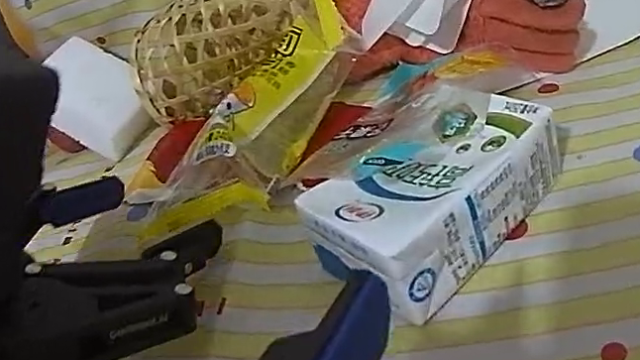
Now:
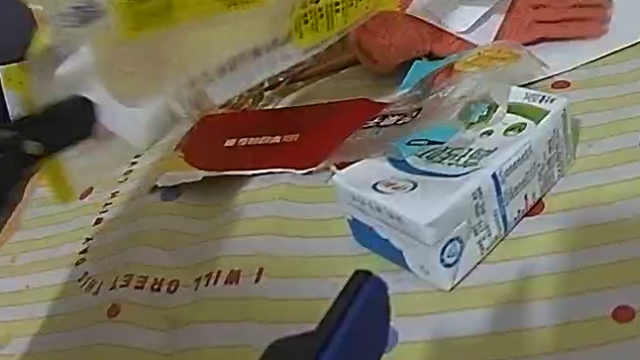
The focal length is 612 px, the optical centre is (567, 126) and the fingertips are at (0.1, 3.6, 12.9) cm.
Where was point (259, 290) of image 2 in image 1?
[224, 322]
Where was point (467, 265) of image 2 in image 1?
[441, 297]
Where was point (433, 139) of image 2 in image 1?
[404, 155]
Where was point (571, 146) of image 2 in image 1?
[557, 159]
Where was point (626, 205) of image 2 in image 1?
[619, 226]
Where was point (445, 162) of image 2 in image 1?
[416, 182]
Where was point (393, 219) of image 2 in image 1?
[358, 250]
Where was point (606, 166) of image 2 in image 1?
[597, 180]
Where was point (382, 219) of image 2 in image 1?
[347, 249]
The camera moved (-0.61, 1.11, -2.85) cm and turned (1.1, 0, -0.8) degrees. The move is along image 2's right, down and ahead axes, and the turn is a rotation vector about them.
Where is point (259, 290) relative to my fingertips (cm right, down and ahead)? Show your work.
Match in image 1: (224, 322)
Lens distortion: too large to triangulate
Depth by eye ≈ 25.3 cm
Right of the camera ≈ -14.4 cm
Down from the camera ≈ 7.6 cm
From the fingertips = (right, down, depth) - fingertips = (-14.4, 7.6, 25.3) - (0.1, 3.6, 12.9) = (-14.5, 4.0, 12.4) cm
Between the fingers? no
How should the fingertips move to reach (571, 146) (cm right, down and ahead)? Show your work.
Match in image 1: (557, 159)
Lens distortion: small
With the camera's turn undone = (557, 159) rotated by (-1.1, 0, 0.8) degrees = (556, 171)
Parallax in y = 171 - 146 = 25 px
Pixels from centre = 171 - 126 = 45 px
Depth = (focal length · move down - pixels from centre · move ahead) / parallax = (612 · 1.11 - 45 · (-2.85)) / 25 = (679.32 - (-128.25)) / 25 = 807.57 / 25 = 32.3 cm
Right of the camera = (x - centre x) · depth / focal length = (571 - 567) · 32.3 / 612 = 0.2 cm
Down from the camera = (y - centre y) · depth / focal length = (146 - 126) · 32.3 / 612 = 1.1 cm
From the fingertips = (right, down, depth) - fingertips = (0.2, 1.1, 32.3) - (0.1, 3.6, 12.9) = (0.1, -2.5, 19.4) cm
Between the fingers? no
